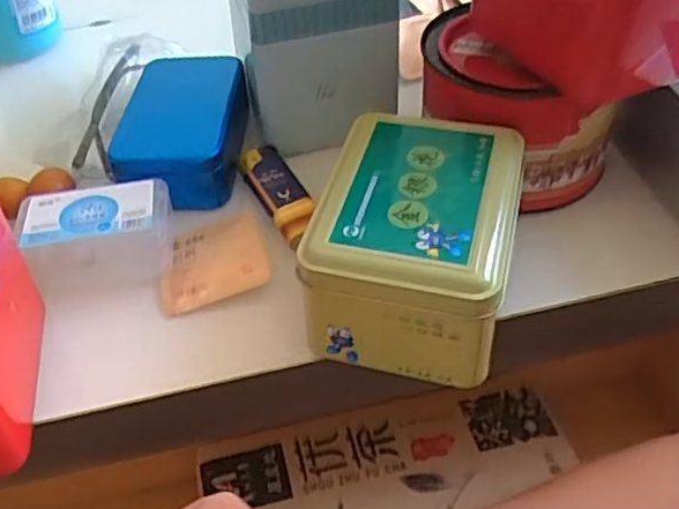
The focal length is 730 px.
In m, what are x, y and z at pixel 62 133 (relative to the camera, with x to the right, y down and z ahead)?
(-0.160, -0.070, 0.407)

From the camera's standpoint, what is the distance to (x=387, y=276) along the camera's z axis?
0.283 meters

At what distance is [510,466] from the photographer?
472 millimetres

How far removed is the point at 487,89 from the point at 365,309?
12.5cm

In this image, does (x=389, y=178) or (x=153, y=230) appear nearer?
(x=389, y=178)

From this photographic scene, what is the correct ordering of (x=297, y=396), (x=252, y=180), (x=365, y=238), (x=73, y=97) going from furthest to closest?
(x=73, y=97)
(x=252, y=180)
(x=297, y=396)
(x=365, y=238)

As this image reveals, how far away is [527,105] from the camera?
342 mm

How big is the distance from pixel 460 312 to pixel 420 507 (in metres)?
0.215

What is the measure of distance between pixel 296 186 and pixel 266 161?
1.15 inches

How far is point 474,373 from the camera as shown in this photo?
12.22 inches

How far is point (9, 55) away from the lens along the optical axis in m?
0.526

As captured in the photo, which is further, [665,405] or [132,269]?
[665,405]

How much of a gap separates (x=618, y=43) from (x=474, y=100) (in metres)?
0.066

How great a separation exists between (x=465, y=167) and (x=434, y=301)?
0.238ft

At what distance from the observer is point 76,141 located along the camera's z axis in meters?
0.410

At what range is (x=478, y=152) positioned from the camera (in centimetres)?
33.0

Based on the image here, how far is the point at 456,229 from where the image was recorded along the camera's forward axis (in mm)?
297

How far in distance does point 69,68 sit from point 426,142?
352 millimetres

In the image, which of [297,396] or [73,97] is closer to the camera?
[297,396]

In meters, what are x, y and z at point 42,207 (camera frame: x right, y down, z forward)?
(-0.154, -0.024, 0.365)

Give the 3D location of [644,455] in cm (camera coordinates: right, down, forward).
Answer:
(13.4, 8.8, 34.2)

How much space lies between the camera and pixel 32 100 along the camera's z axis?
21.98 inches

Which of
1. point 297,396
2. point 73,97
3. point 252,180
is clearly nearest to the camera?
point 297,396
